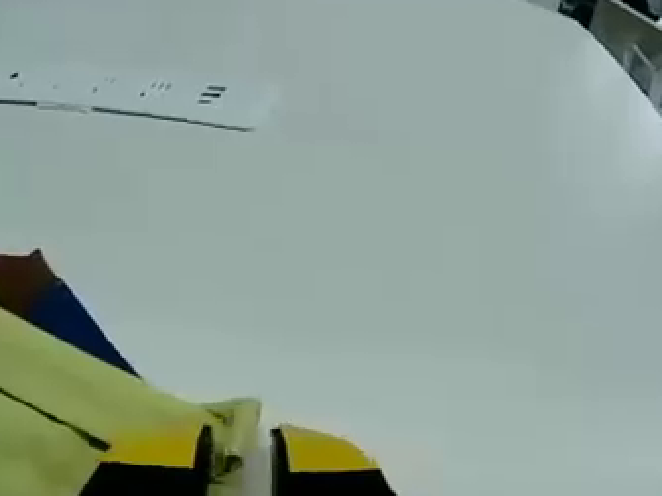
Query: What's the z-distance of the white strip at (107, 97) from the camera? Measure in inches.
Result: 9.7 inches
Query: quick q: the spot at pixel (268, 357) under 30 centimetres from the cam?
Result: yep
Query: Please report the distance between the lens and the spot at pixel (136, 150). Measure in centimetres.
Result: 21.2 centimetres
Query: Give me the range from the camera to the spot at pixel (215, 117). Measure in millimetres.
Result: 238 millimetres
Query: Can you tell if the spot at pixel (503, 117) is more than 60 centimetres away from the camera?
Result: nope
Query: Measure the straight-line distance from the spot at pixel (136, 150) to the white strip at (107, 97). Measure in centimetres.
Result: 7.5 centimetres
